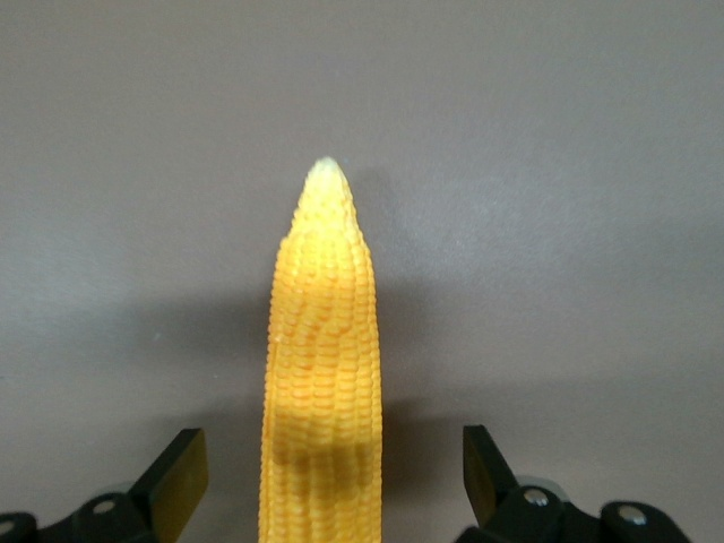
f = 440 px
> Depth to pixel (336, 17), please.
~19.9 cm
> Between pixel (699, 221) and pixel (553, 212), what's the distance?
~6.5 cm
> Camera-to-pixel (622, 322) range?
~19.5 cm
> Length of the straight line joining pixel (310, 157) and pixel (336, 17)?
~6.5 cm
